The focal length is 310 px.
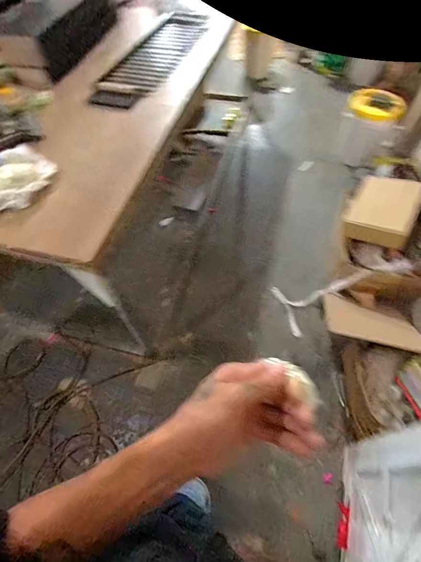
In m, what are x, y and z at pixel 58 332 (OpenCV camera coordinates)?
(-0.764, 0.261, 1.573)

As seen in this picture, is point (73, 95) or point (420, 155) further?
point (420, 155)

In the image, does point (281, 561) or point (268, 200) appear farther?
point (268, 200)

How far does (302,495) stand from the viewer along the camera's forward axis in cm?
122.9

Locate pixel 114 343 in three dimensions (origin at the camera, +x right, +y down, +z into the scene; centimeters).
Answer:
(-46.7, 30.4, 151.4)

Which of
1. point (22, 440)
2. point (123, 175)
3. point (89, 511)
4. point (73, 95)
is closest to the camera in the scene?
point (89, 511)

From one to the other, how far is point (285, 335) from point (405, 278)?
623mm

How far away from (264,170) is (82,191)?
5.457 feet

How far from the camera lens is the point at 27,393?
1466mm

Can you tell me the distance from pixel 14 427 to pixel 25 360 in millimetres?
301

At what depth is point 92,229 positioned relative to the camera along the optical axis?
109.9 cm

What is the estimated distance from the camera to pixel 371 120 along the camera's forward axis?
6.338 ft

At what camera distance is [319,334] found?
1619mm

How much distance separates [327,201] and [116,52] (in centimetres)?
131.1

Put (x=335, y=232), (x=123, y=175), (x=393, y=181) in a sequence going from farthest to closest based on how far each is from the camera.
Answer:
(x=335, y=232) → (x=393, y=181) → (x=123, y=175)

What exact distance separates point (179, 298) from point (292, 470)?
0.941m

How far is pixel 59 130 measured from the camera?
3.647 feet

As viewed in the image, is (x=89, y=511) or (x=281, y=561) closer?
(x=89, y=511)

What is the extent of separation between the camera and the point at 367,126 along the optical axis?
192.6cm

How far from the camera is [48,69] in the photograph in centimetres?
138.8

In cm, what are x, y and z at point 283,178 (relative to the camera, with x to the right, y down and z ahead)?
(55.9, -78.2, 239.6)

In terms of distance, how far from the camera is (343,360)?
1.416 metres

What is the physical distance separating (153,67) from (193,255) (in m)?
0.918
